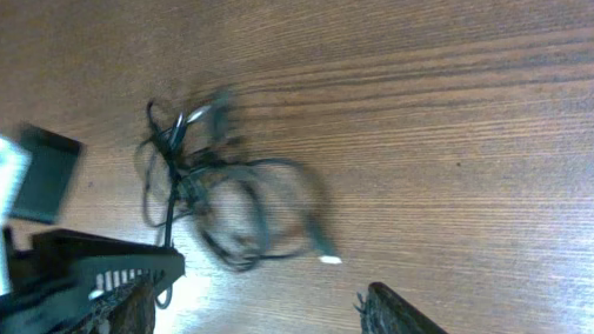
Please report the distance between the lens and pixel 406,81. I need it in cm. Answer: That's 25.7 centimetres.
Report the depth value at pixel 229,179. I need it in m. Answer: The camera is 0.325 metres from pixel 229,179.
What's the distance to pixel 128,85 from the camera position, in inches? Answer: Somewhere near 13.6 inches.
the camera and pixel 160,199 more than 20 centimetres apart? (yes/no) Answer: Yes
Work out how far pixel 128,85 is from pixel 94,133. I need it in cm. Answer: My estimate is 7.2 centimetres.
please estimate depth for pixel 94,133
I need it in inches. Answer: 14.8 inches or so.
